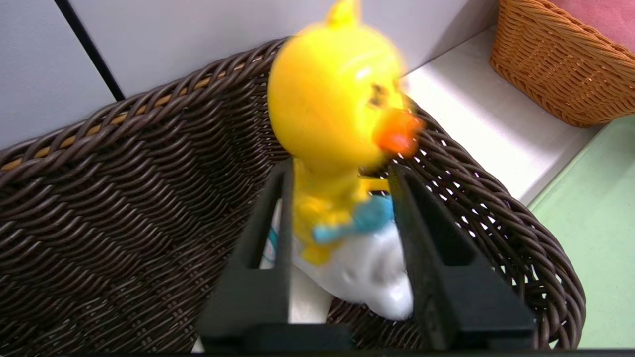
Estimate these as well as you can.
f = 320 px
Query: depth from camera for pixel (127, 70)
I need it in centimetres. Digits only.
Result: 13.8
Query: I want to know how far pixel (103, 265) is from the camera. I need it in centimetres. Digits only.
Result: 18.4
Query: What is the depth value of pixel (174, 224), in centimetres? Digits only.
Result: 20.2
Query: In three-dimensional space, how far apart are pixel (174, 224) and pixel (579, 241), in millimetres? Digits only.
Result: 308
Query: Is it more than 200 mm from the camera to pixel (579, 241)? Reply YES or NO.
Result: YES
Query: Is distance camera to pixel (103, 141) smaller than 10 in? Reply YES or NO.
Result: YES
